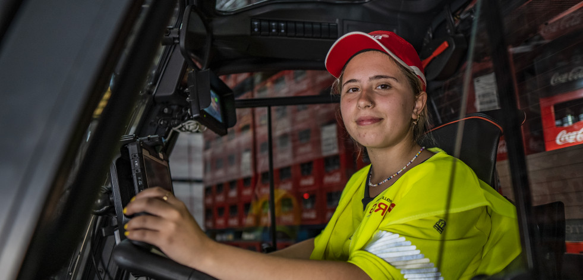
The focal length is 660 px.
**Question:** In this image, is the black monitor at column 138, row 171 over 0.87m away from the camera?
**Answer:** Yes

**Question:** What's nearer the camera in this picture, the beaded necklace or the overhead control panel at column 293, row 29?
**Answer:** The beaded necklace

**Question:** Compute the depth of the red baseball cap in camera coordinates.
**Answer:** 1.48m

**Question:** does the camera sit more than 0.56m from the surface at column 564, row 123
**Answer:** Yes

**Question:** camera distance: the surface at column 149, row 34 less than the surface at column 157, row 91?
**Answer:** Yes

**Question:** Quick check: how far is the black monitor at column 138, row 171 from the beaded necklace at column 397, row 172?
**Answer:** 0.58m

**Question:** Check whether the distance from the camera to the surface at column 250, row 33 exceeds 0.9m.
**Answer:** Yes

